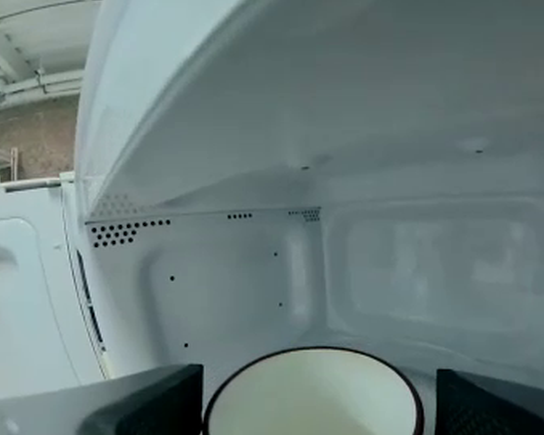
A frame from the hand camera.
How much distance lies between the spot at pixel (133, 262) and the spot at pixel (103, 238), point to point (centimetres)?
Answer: 3
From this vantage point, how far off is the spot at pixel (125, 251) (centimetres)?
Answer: 17
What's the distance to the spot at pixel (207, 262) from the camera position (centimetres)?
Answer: 22
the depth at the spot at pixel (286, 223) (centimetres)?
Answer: 30
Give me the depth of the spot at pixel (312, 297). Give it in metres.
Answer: 0.31
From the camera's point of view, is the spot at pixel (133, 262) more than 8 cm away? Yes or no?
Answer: Yes
